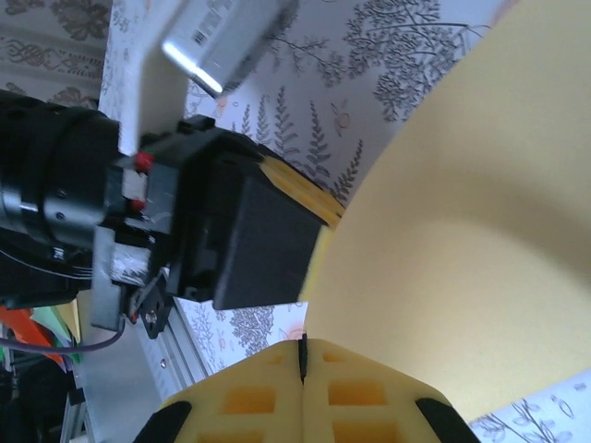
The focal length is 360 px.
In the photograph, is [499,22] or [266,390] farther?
[499,22]

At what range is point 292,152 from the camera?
218 mm

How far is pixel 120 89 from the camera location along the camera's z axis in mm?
458

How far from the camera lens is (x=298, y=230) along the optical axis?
135 mm

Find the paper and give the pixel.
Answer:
[480,240]

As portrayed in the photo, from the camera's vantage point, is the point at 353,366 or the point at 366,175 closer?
the point at 353,366

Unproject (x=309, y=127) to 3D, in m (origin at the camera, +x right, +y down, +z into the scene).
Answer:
(0.007, -0.053, 0.206)

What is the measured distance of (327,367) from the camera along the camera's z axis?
7.4 centimetres

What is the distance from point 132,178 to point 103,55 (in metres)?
0.57

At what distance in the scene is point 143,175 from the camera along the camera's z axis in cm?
10.9

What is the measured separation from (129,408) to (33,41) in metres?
0.53

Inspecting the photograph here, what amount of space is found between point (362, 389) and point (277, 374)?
0.056ft

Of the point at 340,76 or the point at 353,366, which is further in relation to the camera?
the point at 340,76

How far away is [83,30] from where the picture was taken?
1.705ft

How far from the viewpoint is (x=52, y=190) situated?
13.2cm

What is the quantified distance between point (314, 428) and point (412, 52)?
0.504 ft

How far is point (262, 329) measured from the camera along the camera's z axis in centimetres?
25.2

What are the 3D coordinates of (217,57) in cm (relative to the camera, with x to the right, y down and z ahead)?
(-2.6, -5.4, 11.7)
